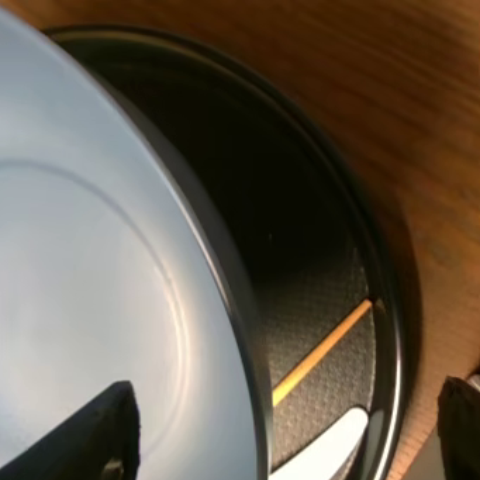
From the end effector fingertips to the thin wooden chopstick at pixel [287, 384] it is 16.4 centimeters.
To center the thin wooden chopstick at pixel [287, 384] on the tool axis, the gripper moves 0.4 centimeters to the left and 10.2 centimeters down.
